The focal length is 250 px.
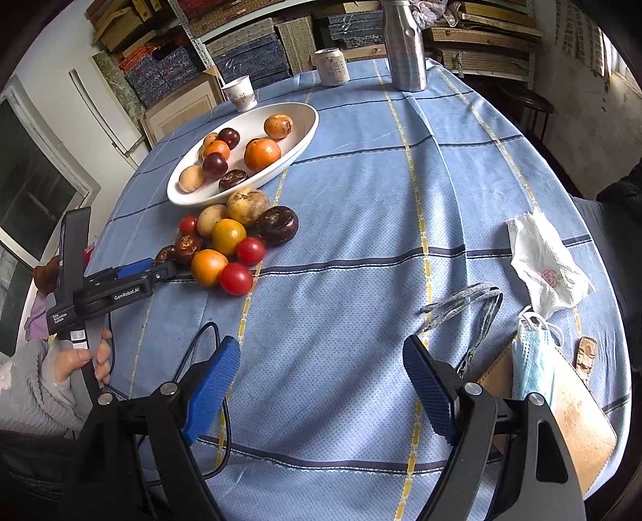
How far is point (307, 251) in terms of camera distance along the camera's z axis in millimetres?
229

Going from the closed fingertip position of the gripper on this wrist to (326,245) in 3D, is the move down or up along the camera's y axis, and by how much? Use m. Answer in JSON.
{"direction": "up", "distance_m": 0.062}

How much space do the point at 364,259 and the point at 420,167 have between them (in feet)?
0.425

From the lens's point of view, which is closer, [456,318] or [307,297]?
[456,318]

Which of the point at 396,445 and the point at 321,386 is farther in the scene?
the point at 321,386

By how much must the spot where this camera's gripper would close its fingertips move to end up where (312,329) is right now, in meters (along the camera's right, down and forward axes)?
(-0.009, 0.007, 0.061)

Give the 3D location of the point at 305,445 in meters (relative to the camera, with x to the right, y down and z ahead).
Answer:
(-0.012, 0.119, 0.140)

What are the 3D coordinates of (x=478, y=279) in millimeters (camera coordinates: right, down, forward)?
(125, 5, 171)

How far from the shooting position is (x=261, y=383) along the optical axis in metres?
0.178

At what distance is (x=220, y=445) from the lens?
157mm

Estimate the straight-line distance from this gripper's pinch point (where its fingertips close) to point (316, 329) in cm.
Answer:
6.2

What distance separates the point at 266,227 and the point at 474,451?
226 millimetres

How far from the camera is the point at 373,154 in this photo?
0.273 meters

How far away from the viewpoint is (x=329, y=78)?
41.1cm

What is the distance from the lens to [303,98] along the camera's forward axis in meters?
0.427

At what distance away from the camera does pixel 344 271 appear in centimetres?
20.8

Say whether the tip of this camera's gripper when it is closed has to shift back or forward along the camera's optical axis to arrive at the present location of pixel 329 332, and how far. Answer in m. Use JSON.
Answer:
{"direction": "forward", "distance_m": 0.056}

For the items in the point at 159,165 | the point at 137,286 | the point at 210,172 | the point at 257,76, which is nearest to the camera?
the point at 137,286

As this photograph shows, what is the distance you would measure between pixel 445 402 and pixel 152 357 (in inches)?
11.15

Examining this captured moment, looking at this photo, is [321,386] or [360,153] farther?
[360,153]

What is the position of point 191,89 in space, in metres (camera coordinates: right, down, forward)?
(-0.750, -1.057, 0.971)

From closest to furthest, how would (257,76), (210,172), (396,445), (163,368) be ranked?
1. (396,445)
2. (163,368)
3. (210,172)
4. (257,76)

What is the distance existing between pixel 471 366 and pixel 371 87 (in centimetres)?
50.3

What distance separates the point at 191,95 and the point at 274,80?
48.8 centimetres

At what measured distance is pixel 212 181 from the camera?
32.8 cm

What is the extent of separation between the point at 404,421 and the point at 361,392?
0.119ft

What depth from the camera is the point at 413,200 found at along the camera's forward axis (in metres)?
0.220
